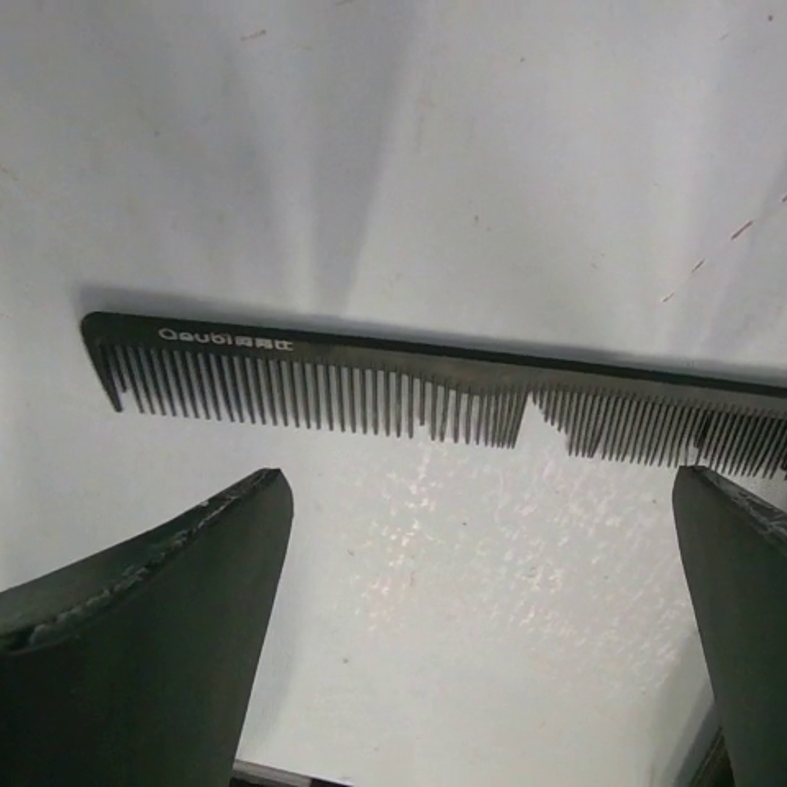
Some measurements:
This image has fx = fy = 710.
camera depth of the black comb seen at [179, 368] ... 17 centimeters
